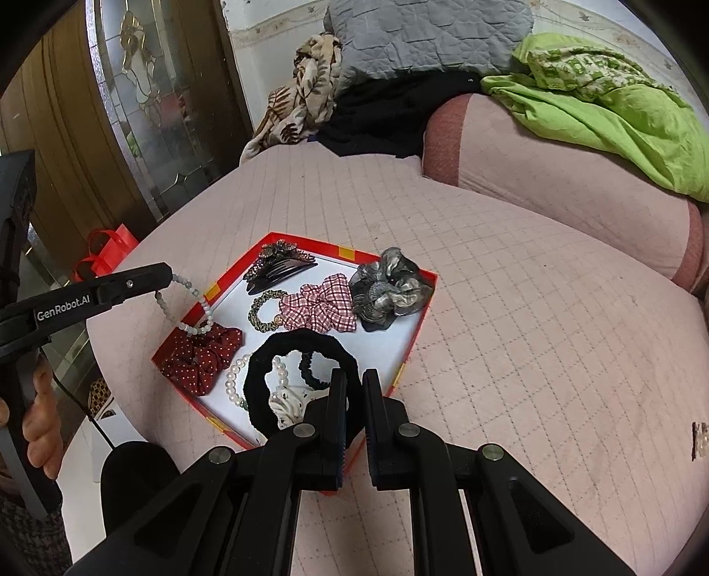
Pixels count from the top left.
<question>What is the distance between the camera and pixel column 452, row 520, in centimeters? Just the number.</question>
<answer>4.3</answer>
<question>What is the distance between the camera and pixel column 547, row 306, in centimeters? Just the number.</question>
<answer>30.1</answer>
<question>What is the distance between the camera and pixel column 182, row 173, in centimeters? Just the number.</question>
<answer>85.2</answer>
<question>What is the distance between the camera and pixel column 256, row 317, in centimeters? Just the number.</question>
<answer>32.2</answer>
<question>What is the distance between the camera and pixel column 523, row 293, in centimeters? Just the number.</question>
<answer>32.0</answer>
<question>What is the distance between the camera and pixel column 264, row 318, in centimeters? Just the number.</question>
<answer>32.5</answer>
